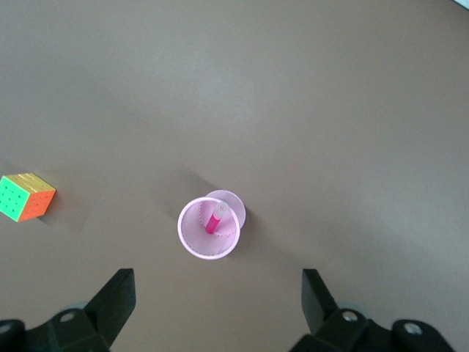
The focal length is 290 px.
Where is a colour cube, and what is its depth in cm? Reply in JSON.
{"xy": [27, 196], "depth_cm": 47.8}
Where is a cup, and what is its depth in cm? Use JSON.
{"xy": [191, 236], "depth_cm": 43.4}
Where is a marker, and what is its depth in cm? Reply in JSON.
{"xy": [213, 221], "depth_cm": 42.0}
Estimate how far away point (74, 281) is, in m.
0.552
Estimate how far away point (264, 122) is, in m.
0.464
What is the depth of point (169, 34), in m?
0.471
